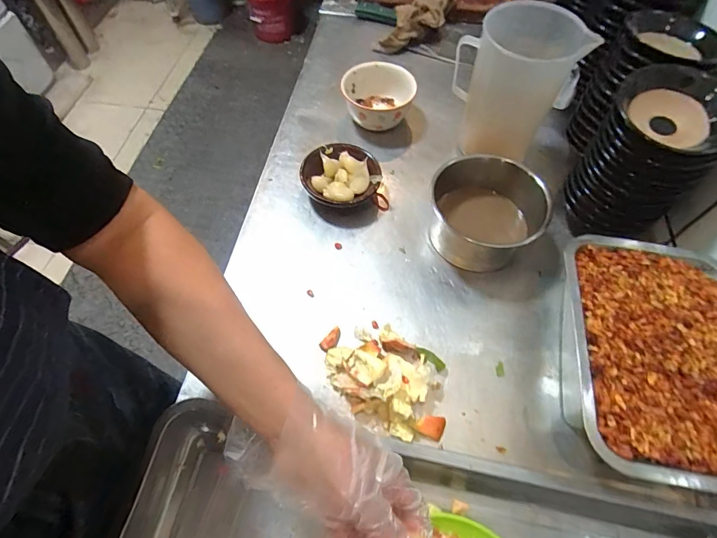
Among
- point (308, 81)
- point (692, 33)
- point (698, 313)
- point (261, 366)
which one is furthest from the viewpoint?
point (308, 81)

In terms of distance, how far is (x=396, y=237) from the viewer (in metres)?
0.59

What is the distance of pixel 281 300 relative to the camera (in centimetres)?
54.1

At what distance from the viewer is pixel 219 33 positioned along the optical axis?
2132 mm

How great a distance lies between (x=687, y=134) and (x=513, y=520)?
457 millimetres

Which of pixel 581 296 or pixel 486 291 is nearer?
pixel 581 296

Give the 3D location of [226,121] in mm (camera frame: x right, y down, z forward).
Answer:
(-639, -713, 1932)

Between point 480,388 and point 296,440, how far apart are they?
0.878 feet

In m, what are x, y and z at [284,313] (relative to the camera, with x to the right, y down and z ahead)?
(-0.098, 0.059, 0.529)

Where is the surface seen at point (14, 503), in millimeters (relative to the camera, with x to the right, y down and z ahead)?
(-207, 141, 240)

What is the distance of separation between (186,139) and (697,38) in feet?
6.06

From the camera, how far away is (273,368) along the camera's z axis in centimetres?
30.7

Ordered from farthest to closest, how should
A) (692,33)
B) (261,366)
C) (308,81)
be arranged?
(308,81) → (692,33) → (261,366)

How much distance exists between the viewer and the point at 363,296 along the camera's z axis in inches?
21.17

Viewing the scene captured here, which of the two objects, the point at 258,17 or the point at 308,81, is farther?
the point at 258,17

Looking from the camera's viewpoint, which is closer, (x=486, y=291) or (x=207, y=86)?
(x=486, y=291)

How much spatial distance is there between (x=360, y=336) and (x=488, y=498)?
0.727 ft

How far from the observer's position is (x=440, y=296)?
0.55 metres

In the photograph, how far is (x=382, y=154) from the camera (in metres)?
0.69

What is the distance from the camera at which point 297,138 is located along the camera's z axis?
2.292 ft

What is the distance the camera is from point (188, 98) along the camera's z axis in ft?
6.45

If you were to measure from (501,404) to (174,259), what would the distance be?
0.39 meters

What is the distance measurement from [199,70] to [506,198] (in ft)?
6.63
